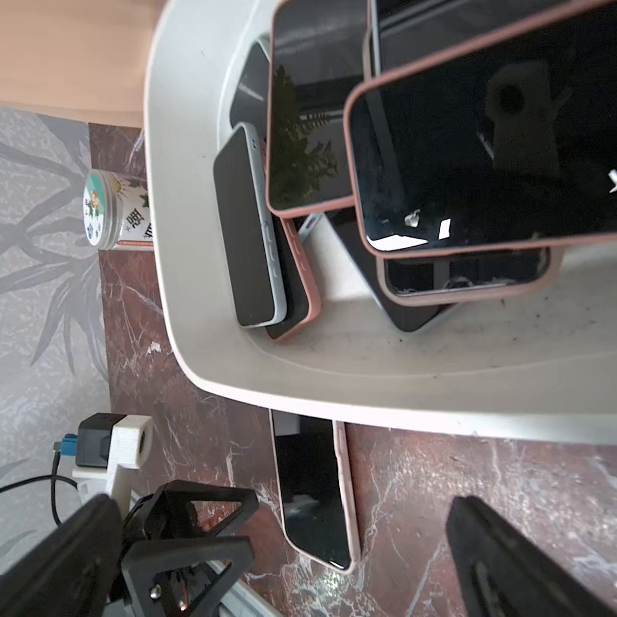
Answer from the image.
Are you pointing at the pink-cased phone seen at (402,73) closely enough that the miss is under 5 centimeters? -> no
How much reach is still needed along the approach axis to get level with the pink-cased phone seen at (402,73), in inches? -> 4.5 inches
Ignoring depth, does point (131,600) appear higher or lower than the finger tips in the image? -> lower
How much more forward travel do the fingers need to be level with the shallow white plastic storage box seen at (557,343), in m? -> 0.076 meters
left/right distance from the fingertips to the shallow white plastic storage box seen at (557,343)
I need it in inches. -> 4.9 inches to the right
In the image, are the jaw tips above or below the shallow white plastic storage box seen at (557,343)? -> below
